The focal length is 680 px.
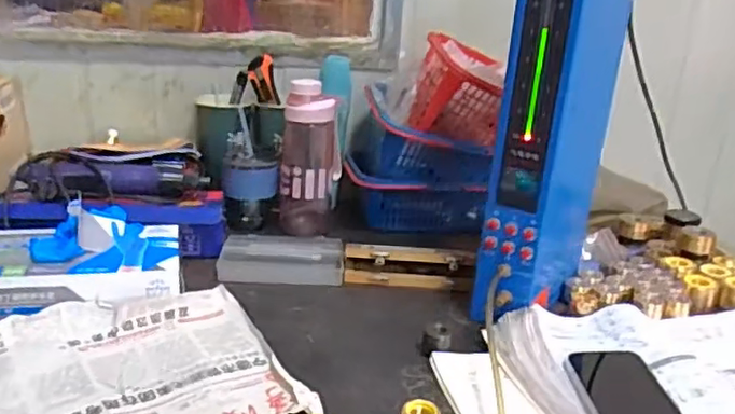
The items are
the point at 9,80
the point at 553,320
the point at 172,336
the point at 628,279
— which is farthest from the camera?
the point at 9,80

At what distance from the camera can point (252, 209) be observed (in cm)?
95.6

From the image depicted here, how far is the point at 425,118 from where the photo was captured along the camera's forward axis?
925mm

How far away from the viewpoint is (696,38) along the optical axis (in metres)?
1.087

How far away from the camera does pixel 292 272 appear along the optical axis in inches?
32.91

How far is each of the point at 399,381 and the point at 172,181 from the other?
40.2 centimetres

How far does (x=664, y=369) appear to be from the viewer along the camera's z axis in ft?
2.176

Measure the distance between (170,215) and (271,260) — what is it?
0.449 feet

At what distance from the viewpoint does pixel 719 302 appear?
828mm

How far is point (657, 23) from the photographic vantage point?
3.544 feet

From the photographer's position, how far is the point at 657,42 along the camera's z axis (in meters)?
1.085

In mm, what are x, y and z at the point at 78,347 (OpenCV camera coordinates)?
(-285, 139, 653)

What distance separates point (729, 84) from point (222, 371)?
3.044ft

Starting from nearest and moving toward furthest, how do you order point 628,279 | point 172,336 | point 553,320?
point 172,336
point 553,320
point 628,279

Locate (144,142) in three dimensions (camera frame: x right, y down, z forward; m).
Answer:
(-0.344, -0.099, 1.035)

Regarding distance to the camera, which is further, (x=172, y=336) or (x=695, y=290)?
(x=695, y=290)

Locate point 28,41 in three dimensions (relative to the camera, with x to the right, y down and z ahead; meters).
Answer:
(-0.491, -0.240, 0.961)

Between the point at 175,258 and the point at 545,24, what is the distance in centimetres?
44.3

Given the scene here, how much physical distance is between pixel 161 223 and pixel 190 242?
0.144 ft

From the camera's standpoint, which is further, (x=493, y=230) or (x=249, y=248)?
(x=249, y=248)

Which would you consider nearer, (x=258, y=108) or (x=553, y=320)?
(x=553, y=320)

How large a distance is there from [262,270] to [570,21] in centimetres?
44.5

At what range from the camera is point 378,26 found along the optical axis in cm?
104.4
